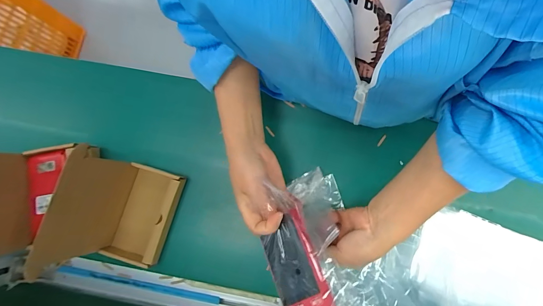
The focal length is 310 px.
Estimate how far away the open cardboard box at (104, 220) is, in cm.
41.8
